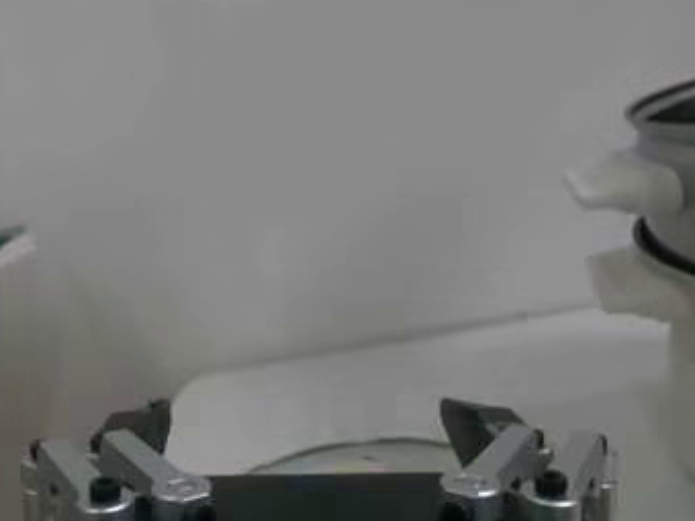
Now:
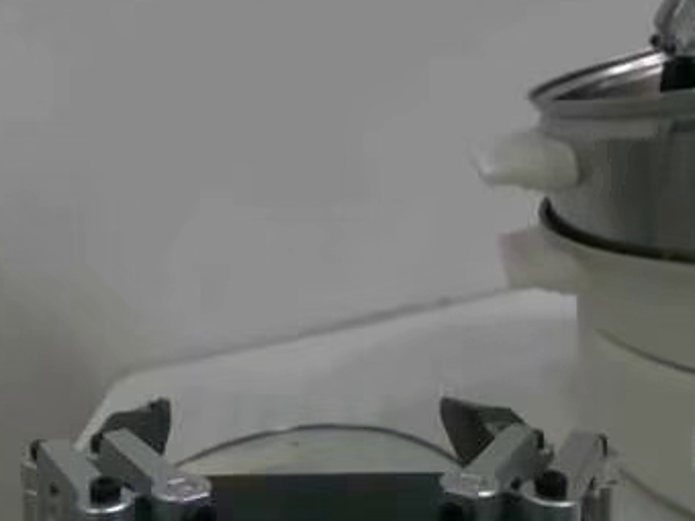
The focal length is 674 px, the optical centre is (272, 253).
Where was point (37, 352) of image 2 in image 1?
[110, 353]
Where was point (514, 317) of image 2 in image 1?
[594, 336]
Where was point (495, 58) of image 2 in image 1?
[580, 68]
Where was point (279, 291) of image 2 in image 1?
[349, 301]
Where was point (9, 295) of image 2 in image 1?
[84, 297]
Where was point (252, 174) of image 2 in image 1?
[326, 184]
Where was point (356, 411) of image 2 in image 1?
[431, 428]
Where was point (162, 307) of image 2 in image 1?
[233, 313]
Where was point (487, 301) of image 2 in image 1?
[565, 317]
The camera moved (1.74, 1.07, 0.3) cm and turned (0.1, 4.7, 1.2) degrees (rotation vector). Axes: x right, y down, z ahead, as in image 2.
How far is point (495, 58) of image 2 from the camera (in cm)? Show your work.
Match in image 1: (580, 68)
Lens distortion: small
Corrected for the turn = (580, 68) rotated by (-0.1, -4.7, -1.2) degrees = (512, 70)
Disparity in x = 512 - 495 = 17 px
Pixels from centre = 512 - 272 = 240 px
Depth = (focal length × move right - pixels from centre × move ahead) / disparity = (674 × 1.74 - 240 × 0.3) / 17 = (1172.76 - 72) / 17 = 1100.76 / 17 = 64.8 cm
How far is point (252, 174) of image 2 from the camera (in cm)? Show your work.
Match in image 1: (326, 184)
Lens distortion: small
Corrected for the turn = (326, 184) rotated by (-0.1, -4.7, -1.2) degrees = (269, 185)
Disparity in x = 269 - 252 = 17 px
Pixels from centre = 269 - 272 = -3 px
Depth = (focal length × move right - pixels from centre × move ahead) / disparity = (674 × 1.74 - (-3) × 0.3) / 17 = (1172.76 - (-0.9)) / 17 = 1173.66 / 17 = 69.0 cm
